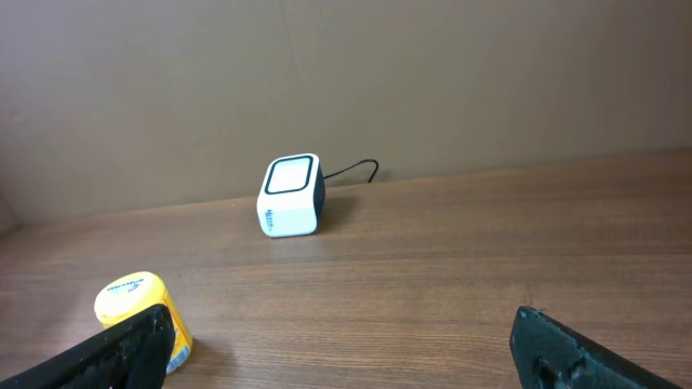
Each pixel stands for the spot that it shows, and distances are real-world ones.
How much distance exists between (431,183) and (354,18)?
0.293 m

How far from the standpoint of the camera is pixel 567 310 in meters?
0.308

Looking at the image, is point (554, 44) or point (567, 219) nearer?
point (567, 219)

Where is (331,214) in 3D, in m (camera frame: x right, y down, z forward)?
(-0.019, 0.035, 0.574)

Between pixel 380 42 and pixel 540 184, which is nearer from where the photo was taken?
pixel 540 184

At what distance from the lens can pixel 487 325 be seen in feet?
1.023

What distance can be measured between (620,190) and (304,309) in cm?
43.4

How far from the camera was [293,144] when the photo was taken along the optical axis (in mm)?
667

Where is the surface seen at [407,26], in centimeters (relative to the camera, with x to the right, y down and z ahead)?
(9.9, -25.7, 53.8)

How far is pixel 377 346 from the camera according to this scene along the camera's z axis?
1.041ft

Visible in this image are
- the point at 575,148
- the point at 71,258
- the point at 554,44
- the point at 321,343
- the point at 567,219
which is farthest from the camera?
the point at 71,258

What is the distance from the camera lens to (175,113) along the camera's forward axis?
685mm

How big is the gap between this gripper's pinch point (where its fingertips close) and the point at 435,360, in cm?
23.6

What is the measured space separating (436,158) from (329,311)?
36.2 centimetres

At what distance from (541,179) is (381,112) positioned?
0.899 ft

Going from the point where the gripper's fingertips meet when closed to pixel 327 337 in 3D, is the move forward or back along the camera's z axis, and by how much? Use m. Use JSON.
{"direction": "forward", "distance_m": 0.244}

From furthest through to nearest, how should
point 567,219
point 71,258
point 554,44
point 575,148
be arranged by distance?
1. point 71,258
2. point 575,148
3. point 554,44
4. point 567,219

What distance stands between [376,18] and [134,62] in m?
0.458

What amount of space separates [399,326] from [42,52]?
830 millimetres

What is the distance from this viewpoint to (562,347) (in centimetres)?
7.3

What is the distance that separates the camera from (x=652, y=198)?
0.428 metres

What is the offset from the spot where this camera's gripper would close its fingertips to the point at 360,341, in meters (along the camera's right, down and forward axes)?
(0.017, 0.104, 0.232)

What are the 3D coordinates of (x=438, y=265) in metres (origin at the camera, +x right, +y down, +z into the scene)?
(0.110, 0.083, 0.402)

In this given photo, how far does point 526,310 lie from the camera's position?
0.089 m

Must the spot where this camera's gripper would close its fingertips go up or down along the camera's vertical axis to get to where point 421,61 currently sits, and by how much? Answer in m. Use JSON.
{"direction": "up", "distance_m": 0.245}

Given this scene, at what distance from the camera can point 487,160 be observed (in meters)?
0.605

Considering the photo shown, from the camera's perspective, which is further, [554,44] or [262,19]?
[262,19]
